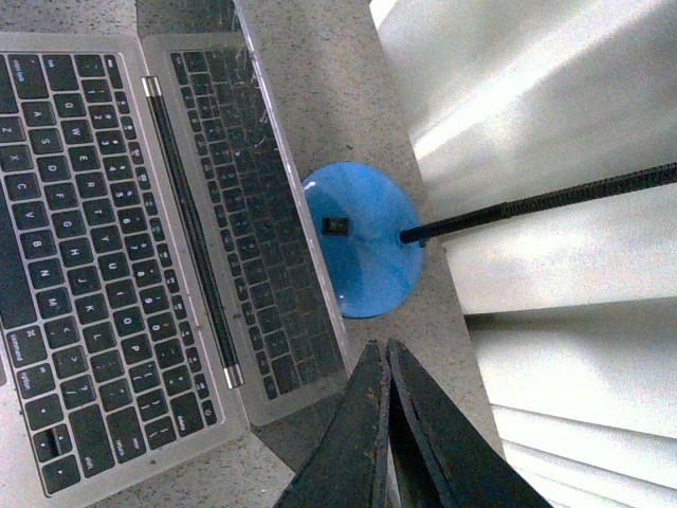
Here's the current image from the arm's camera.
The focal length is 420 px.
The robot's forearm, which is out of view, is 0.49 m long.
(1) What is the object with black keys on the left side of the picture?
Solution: An open laptop
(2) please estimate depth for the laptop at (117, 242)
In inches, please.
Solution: 11.1 inches.
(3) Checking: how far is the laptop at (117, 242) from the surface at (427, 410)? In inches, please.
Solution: 10.6 inches.
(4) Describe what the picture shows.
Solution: A dark gripper reaches in from the bottom over a speckled grey surface with an open laptop on the left, a round blue object near the middle, and a black rod in front of pale, shiny folds on the right.
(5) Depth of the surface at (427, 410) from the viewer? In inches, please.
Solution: 2.9 inches.
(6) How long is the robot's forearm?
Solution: The robot's forearm is 0.49 m long.
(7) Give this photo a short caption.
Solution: Gripper above a cluttered grey surface
